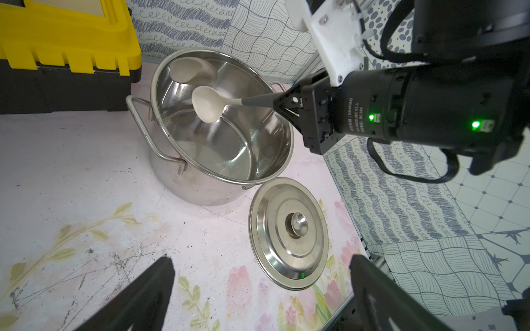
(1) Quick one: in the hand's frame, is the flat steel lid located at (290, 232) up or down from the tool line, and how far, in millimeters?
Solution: The gripper should go 279 millimeters down.
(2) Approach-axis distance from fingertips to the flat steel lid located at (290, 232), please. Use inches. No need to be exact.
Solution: 11 inches.
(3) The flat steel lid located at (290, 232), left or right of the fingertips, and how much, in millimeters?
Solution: It's 74 millimeters to the right.
